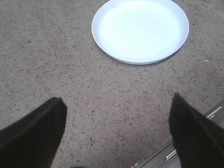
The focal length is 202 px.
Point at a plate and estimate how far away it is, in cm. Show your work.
Pixel: (140, 28)
Edges: (91, 29), (189, 29)
Apparent size = 189 - 91 = 98 px
Physical size ~ 18.2 cm
Distance from the camera = focal length * physical size / apparent size = 202 * 18.2 / 98 = 37.5 cm
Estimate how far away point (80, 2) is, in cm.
46.3
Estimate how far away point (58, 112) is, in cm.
10.4
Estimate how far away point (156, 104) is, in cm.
31.3
